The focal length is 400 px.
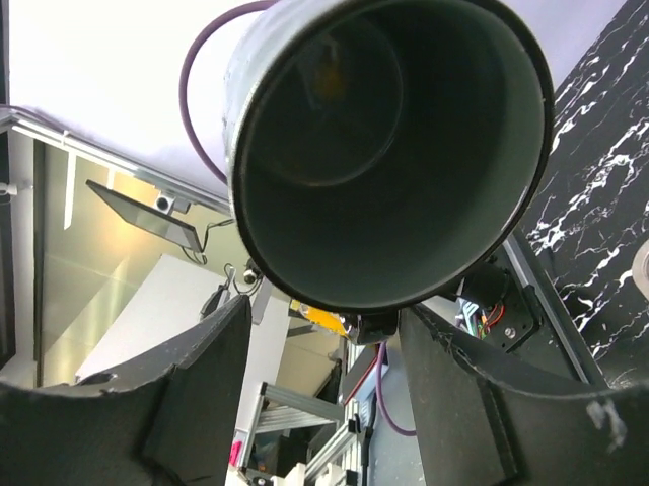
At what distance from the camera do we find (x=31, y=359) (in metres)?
3.566

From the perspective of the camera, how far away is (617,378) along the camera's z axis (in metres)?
0.371

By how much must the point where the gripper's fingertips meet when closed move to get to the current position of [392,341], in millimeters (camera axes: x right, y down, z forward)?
(140, 184, 705)

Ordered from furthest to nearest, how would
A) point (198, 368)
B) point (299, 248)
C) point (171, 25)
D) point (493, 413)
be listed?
point (171, 25) > point (299, 248) > point (198, 368) > point (493, 413)

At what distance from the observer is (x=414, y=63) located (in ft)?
0.497

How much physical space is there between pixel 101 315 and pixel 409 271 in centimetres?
377.1

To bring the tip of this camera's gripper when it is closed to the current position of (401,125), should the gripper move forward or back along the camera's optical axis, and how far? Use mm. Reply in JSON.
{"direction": "forward", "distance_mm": 23}

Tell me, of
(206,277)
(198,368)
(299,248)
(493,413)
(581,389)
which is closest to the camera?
(581,389)

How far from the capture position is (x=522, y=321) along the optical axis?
1.658ft

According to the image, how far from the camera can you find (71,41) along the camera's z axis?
718 millimetres

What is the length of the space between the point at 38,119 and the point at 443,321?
3.183 feet

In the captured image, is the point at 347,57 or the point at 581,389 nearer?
the point at 581,389

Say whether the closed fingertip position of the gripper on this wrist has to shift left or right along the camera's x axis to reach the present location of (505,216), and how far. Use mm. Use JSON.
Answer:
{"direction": "right", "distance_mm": 57}

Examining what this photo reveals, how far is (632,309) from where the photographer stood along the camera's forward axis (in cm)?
38.3

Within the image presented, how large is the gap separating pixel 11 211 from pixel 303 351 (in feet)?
7.809

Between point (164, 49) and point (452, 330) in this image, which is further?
point (164, 49)

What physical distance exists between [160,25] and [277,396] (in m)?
2.132

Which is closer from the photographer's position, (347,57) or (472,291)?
(347,57)

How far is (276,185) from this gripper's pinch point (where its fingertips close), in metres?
0.056

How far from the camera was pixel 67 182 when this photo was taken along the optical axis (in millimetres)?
2682

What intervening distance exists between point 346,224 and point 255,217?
5.6 centimetres

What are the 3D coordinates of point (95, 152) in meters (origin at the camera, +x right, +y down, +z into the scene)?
(-0.487, -0.199, 0.824)

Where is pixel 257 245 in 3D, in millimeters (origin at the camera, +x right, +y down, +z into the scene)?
(-19, -1, 108)

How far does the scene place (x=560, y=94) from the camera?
63.8cm

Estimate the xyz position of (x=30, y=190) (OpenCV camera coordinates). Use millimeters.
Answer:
(-2037, -387, 2685)

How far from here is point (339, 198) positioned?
17.7 cm

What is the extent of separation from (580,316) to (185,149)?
75.3 centimetres
